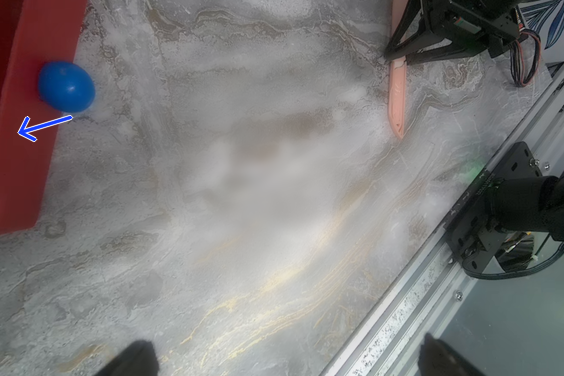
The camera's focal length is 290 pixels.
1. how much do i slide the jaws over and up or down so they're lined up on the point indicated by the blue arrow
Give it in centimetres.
Left by 16 centimeters / up by 4 centimeters.
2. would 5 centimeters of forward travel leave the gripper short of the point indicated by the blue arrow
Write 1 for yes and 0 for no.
1
